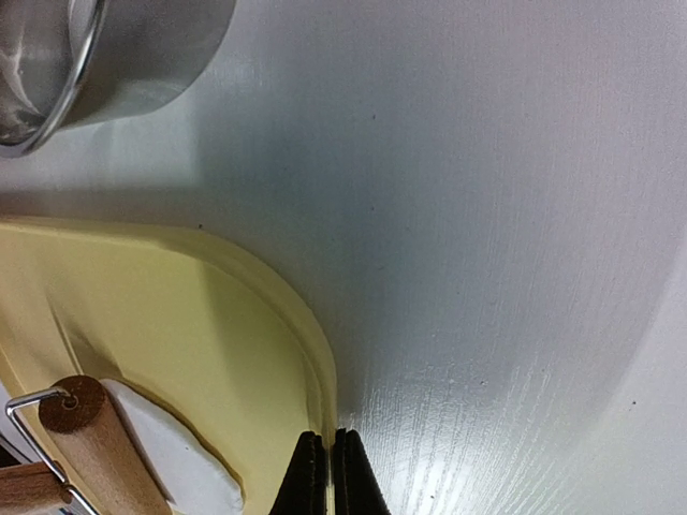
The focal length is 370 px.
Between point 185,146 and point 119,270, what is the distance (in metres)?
0.047

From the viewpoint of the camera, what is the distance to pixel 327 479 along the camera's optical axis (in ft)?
0.267

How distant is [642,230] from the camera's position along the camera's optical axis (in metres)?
0.057

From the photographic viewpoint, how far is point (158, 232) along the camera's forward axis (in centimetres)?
8.7

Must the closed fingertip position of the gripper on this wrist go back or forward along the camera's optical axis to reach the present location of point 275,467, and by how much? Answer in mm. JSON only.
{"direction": "forward", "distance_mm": 25}

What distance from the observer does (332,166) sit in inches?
2.76

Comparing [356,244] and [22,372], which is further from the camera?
[22,372]

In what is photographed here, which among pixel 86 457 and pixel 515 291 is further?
pixel 86 457

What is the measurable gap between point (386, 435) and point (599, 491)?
86 mm

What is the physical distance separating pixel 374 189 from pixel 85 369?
5.82 inches

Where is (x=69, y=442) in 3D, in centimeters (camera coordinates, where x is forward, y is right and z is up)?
(10.0, -9.8, -6.8)

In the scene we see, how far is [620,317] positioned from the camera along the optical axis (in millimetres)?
66

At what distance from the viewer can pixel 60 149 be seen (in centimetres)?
8.7

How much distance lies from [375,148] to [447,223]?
2.0 centimetres

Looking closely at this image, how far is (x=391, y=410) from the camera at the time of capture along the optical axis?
0.093 meters

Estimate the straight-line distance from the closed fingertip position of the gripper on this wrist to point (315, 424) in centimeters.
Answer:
1.1

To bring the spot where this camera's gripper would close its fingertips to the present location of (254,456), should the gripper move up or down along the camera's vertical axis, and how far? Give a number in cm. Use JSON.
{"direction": "down", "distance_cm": 2.0}

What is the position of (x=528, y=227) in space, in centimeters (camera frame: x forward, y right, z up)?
(6.5, 3.7, 0.6)

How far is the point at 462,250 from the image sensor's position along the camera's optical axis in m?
0.070

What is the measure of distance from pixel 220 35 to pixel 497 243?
69 mm

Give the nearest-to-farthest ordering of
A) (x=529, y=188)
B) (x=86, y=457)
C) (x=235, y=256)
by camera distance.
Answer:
1. (x=529, y=188)
2. (x=235, y=256)
3. (x=86, y=457)

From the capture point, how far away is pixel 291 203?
76 mm

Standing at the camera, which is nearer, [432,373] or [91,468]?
[432,373]

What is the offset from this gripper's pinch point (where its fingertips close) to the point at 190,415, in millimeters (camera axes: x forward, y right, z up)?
(25, -55, -6)

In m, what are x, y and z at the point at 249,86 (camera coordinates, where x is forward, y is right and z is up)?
(0.067, -0.017, 0.034)

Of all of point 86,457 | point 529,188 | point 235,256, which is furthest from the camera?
point 86,457

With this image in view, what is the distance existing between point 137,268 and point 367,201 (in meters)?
0.068
